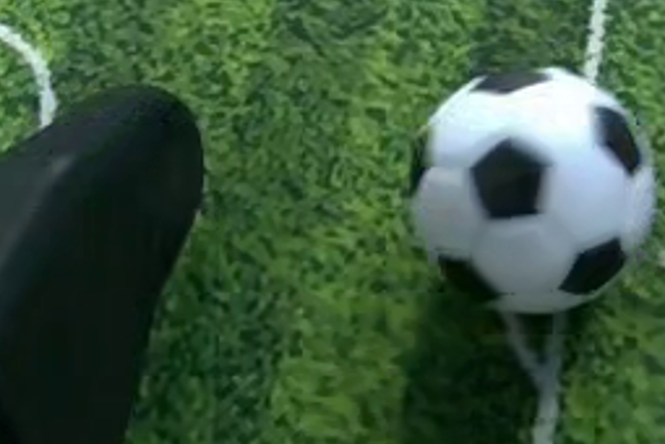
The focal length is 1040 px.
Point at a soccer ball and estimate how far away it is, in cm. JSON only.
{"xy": [530, 163], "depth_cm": 8.5}
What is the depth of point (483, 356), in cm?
10.1
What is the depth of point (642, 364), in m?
0.10
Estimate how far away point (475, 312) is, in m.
0.10
